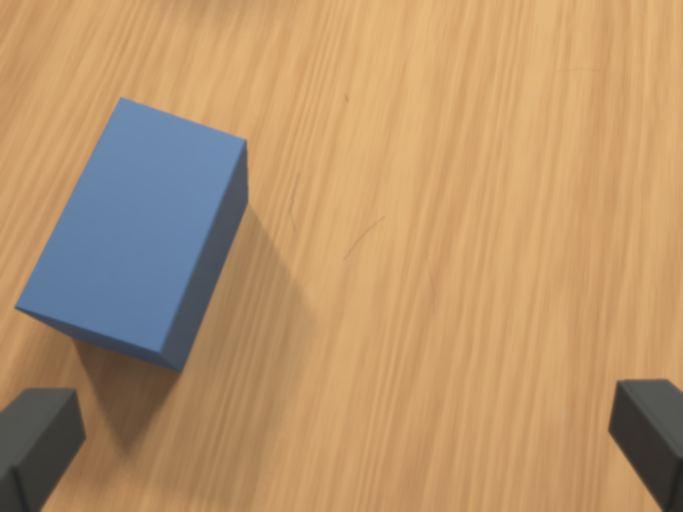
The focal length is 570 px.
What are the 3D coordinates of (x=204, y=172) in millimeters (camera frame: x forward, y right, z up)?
(151, -36, 22)

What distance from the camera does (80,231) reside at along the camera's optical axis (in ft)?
0.465

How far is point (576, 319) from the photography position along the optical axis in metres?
0.203

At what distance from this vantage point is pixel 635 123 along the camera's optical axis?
9.13 inches

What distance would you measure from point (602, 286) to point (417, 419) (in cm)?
8.5

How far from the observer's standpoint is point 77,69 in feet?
0.668

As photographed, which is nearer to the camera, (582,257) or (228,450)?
(228,450)

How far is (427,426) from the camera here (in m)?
0.185

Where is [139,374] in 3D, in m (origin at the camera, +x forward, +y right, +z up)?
(0.177, -0.062, -0.036)

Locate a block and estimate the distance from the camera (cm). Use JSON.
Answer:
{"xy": [142, 236], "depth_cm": 14.4}

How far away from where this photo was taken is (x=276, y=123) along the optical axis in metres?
0.209

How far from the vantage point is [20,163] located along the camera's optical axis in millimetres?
191

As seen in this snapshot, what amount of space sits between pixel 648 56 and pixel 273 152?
16.6 cm

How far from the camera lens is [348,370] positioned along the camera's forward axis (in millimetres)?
186

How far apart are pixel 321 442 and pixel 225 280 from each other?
6.0cm

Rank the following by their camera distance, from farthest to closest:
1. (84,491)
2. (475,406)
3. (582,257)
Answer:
(582,257) → (475,406) → (84,491)

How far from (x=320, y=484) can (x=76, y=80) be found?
16.0 centimetres

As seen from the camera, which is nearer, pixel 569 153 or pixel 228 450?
pixel 228 450
